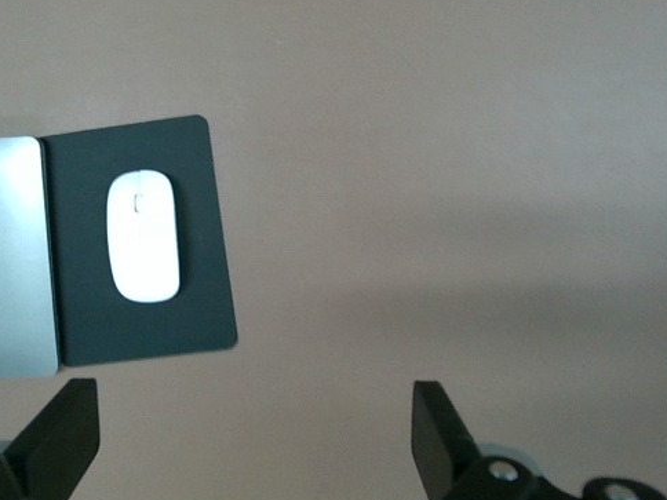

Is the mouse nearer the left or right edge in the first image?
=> left
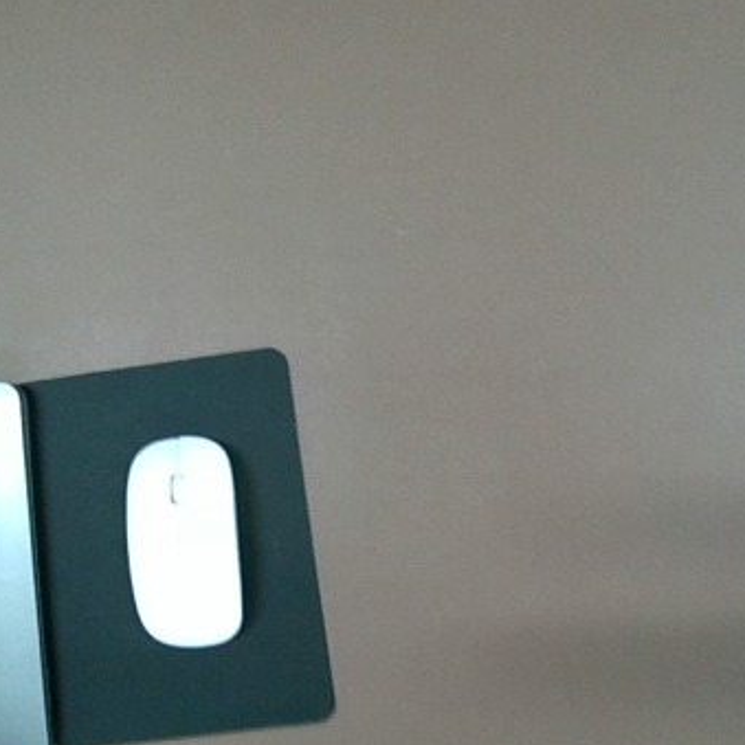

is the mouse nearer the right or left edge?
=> left
